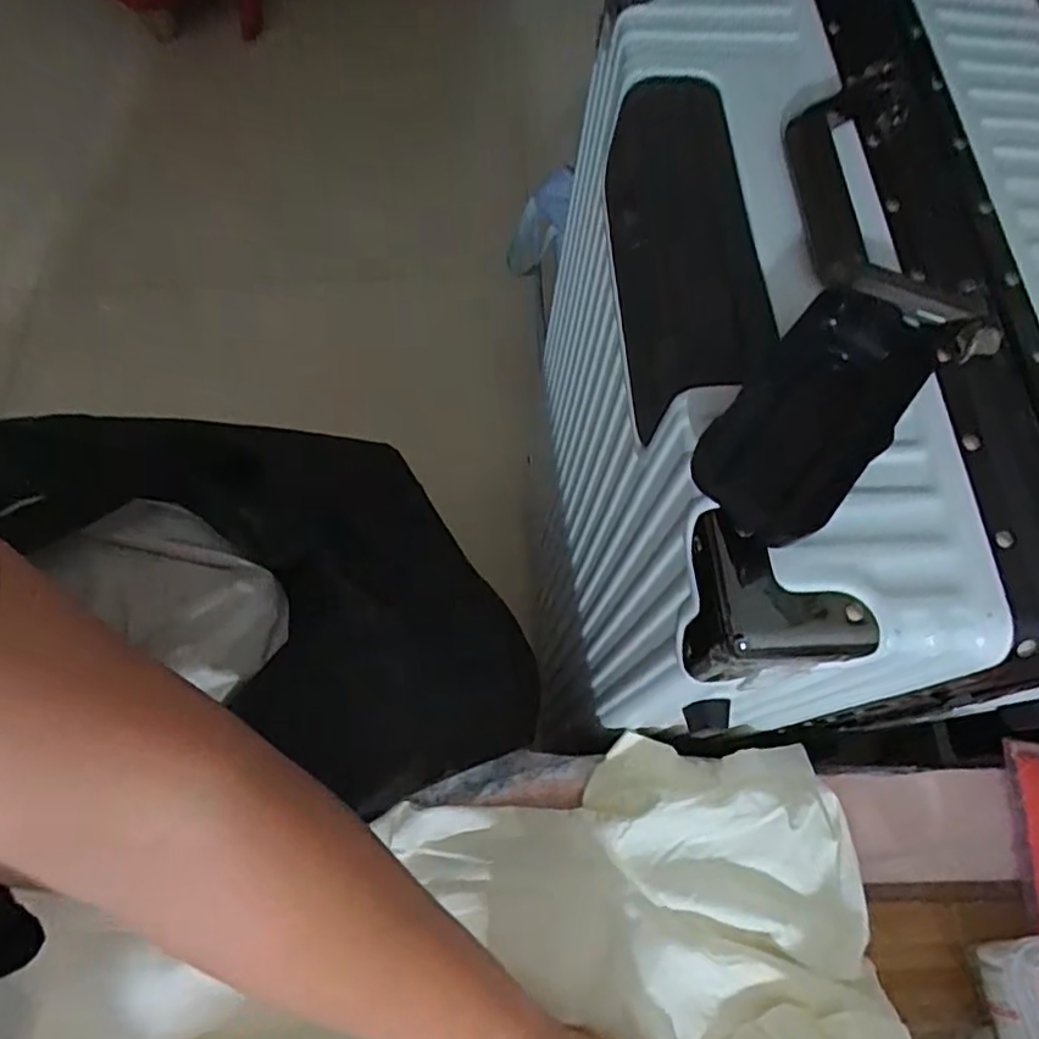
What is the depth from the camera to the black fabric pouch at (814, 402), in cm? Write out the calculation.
Edge pixels: (899, 310), (730, 522)
Actual span across the line of sight ≈ 10.6 cm
Span in the image = √((899 - 730)² + (522 - 310)²) = 271 px
Focal length ≈ 710 px
Distance from the camera = focal length · actual span / span in the image = 710 · 10.6 / 271 = 27.8 cm
